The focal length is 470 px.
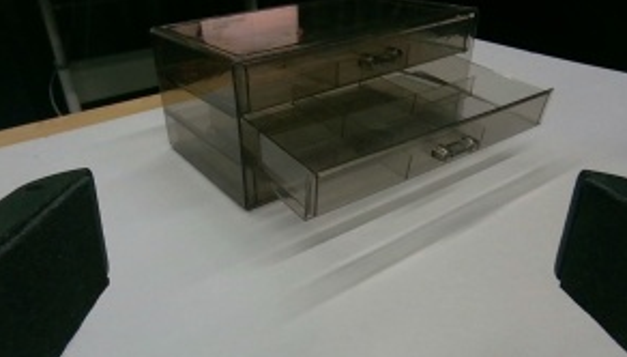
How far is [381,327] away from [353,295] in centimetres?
2.7

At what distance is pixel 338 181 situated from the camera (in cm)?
26.8

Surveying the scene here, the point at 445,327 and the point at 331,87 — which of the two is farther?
the point at 331,87

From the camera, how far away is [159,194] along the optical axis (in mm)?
356

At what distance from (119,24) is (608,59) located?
6.130ft

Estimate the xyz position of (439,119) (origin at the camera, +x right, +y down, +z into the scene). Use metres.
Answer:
(0.108, -0.051, 0.411)

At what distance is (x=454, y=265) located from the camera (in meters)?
0.282

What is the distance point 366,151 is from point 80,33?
2.008 meters

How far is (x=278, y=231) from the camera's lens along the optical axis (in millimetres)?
314

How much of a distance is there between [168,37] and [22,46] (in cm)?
160.8

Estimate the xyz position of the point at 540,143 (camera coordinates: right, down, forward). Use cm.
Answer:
(20.3, -3.1, 42.8)

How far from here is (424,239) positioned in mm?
303

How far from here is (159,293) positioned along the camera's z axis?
0.856ft

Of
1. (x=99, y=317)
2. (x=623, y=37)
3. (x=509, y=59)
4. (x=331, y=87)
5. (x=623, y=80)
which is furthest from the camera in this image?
(x=623, y=37)

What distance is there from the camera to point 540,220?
12.67 inches

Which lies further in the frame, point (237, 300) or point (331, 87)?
point (331, 87)

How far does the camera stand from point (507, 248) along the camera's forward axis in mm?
296

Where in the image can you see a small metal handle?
[454, 147]
